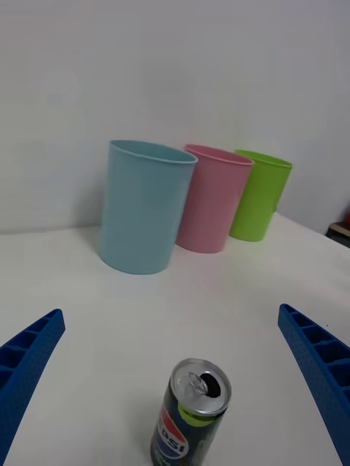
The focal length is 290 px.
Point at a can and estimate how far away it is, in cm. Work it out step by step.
Pixel: (191, 416)
Edges: (161, 407), (218, 424)
Size in the image = √((218 − 161)² + (424 − 407)²) = 59 px
Actual size ≈ 4.9 cm
Depth = focal length × actual size ÷ size in the image = 290 × 4.9 ÷ 59 = 24.1 cm
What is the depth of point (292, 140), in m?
0.964
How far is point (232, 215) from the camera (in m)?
0.672
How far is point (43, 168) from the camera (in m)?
0.568
